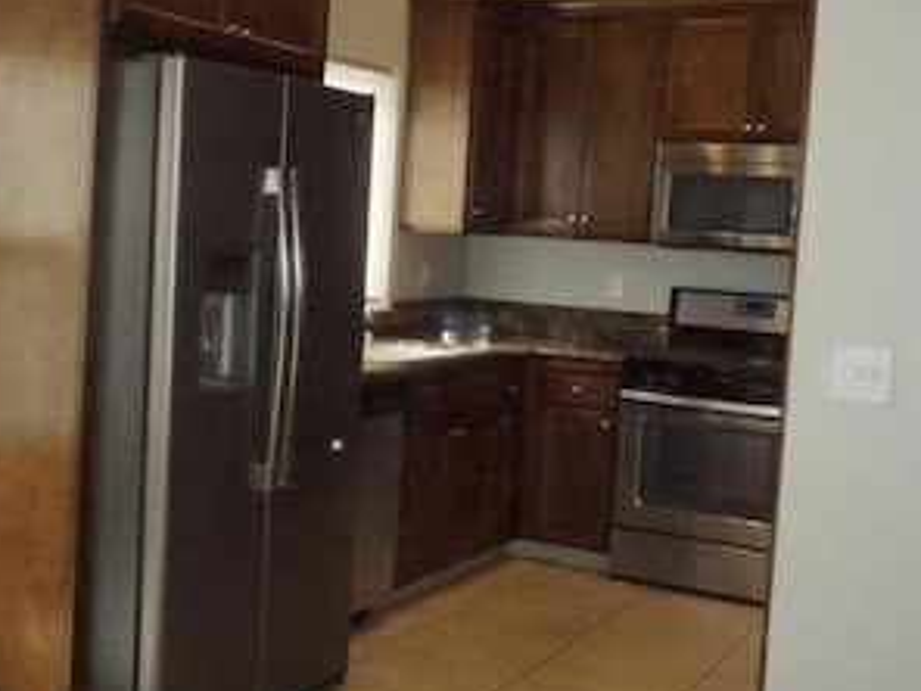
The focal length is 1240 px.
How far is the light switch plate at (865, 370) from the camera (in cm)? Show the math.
Edges: (829, 374), (893, 374)
Physical size ≈ 13.4 cm
Apparent size = 893 − 829 = 64 px
Distance = focal length × physical size / apparent size = 1240 × 13.4 / 64 = 259.6 cm
